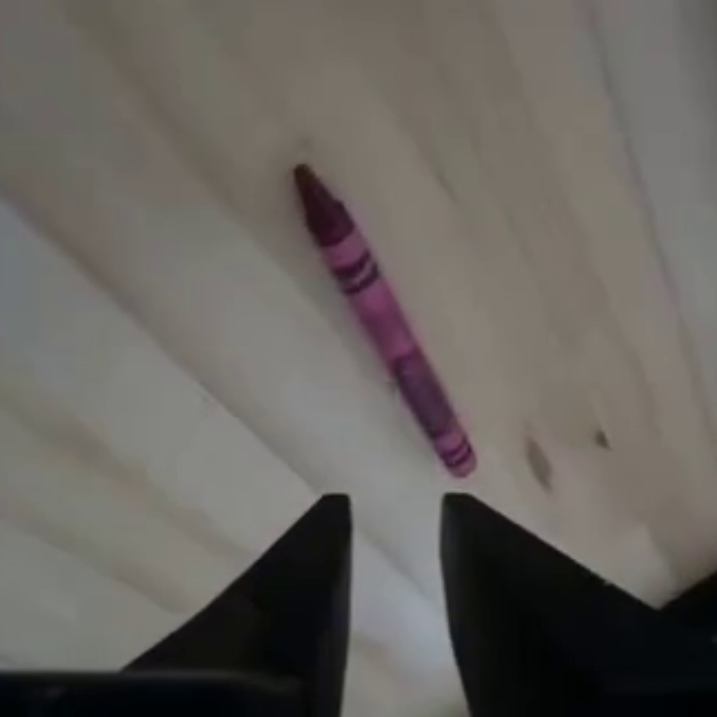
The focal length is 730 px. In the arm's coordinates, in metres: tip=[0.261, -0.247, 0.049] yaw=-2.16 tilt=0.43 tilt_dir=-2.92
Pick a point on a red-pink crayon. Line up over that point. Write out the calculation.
Red-pink crayon: pixel (382, 320)
Going straight down, the gripper lands at: (302, 334)
Gap right in the picture ≈ 0.018 m
Gap up in the picture ≈ 0.000 m
Picture right, in the arm's axes = (cos(yaw), sin(yaw)) = (cos(-2.16), sin(-2.16)) = (-0.556, -0.831)
Picture up, in the arm's axes = (-sin(yaw), cos(yaw)) = (0.831, -0.556)
Move = gap right · picture right + gap up · picture up = 0.018 · (-0.556, -0.831) + 0.000 · (0.831, -0.556) = (-0.010, -0.015) m
Target = tip + move = (0.261, -0.247) + (-0.010, -0.015) = (0.251, -0.262) m
Length of the move = √((-0.010)² + (-0.015)²) = 0.018 m
Already lined up (within 0.02 m)? 0.018 < 0.02, so yes
